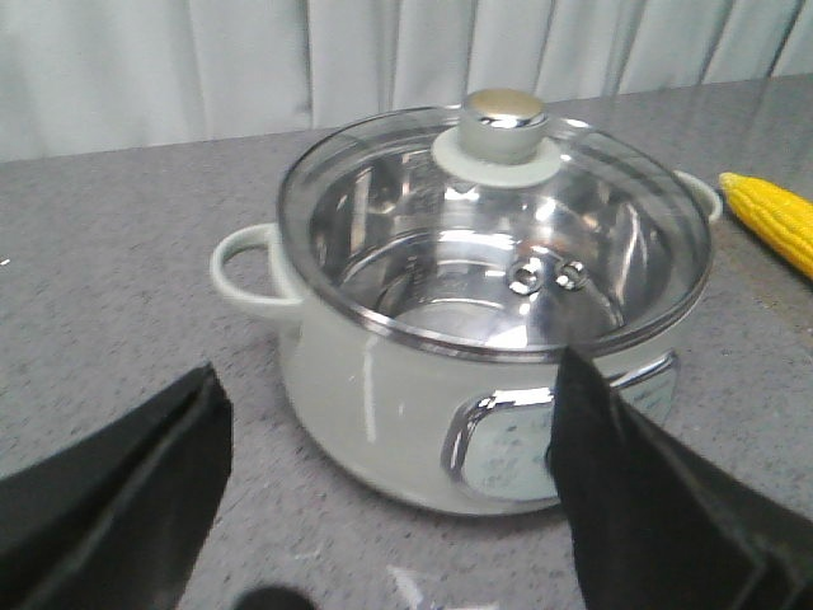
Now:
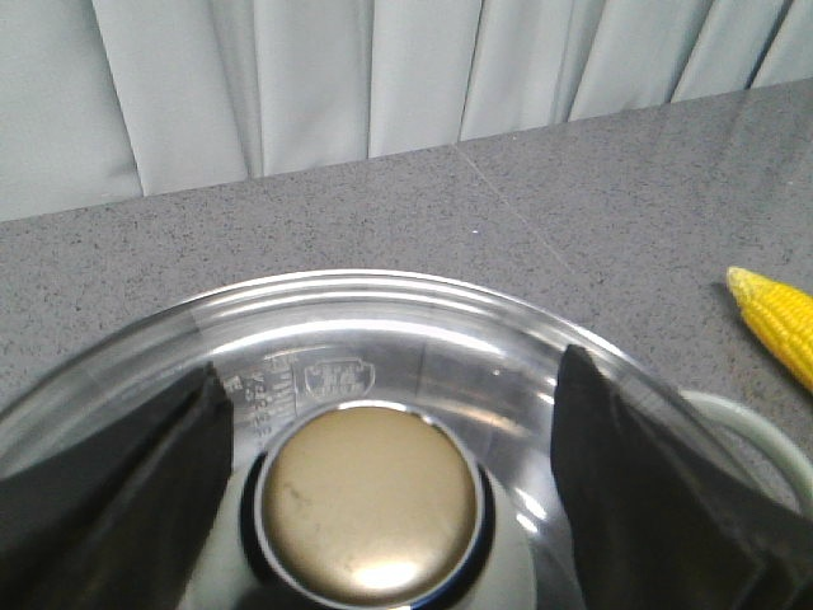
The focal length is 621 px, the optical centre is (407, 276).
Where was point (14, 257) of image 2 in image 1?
[239, 156]
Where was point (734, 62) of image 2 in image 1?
[753, 56]
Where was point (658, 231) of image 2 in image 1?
[677, 161]
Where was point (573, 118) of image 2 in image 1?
[620, 92]
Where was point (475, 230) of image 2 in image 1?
hidden
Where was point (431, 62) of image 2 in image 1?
[513, 43]
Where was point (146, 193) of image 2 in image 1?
[316, 126]
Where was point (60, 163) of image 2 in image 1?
[268, 99]
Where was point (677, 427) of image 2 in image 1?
[641, 166]
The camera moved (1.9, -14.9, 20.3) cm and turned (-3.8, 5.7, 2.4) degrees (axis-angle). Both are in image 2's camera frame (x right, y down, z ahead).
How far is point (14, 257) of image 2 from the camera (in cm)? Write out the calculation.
Same point in image 1: (239, 156)
Lens distortion: small
Without the rotation = (239, 156) rotated by (3.8, -5.7, -2.4) degrees = (161, 117)
Parallax in x = 161 - 14 = 147 px
Pixels from centre = 161 - 407 = -246 px
Depth = (focal length * move right - pixels from centre * move ahead) / parallax = (621 * 1.9 - (-246) * 20.3) / 147 = (1179.9 - (-4993.8)) / 147 = 6173.7 / 147 = 42.0 cm
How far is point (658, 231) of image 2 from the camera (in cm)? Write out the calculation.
Same point in image 1: (677, 161)
Lens distortion: small
Without the rotation = (677, 161) rotated by (3.8, -5.7, -2.4) degrees = (604, 113)
Parallax in y = 113 - 231 = -118 px
Pixels from centre = 113 - 276 = -163 px
Depth = (focal length * move down - pixels from centre * move ahead) / parallax = (621 * (-14.9) - (-163) * 20.3) / (-118) = (-9252.9 - (-3308.9)) / (-118) = -5944 / (-118) = 50.4 cm
